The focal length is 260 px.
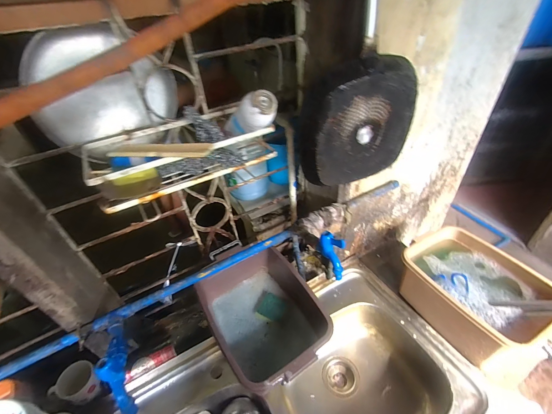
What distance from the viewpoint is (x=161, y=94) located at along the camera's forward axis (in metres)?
0.60

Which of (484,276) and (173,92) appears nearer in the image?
(173,92)

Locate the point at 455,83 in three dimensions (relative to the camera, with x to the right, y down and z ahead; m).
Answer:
(0.468, -0.323, 0.691)

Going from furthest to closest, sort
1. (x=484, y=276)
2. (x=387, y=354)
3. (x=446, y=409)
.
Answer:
(x=387, y=354), (x=484, y=276), (x=446, y=409)

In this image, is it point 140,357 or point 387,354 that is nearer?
point 140,357

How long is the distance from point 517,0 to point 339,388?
1.13 m

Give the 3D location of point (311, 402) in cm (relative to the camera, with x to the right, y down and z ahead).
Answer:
(10.2, 56.7, 76.6)

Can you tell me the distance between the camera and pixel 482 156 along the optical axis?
6.660ft

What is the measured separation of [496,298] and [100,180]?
2.985ft

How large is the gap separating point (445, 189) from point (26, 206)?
1214 mm

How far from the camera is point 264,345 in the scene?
2.257ft

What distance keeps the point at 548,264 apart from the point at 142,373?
204.4cm

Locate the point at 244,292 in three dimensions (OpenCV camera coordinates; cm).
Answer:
(-9.8, 26.4, 81.1)

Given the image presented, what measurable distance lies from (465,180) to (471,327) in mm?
1878

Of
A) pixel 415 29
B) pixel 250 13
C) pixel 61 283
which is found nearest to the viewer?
pixel 61 283

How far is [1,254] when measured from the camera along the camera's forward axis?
0.38 m

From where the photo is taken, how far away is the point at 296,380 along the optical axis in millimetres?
800

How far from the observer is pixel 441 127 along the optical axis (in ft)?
2.53

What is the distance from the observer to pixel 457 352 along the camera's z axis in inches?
27.30

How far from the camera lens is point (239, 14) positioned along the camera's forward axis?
1.49 metres

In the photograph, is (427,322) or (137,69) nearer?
(137,69)

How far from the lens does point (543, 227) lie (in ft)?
5.00

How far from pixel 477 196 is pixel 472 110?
1.58 m
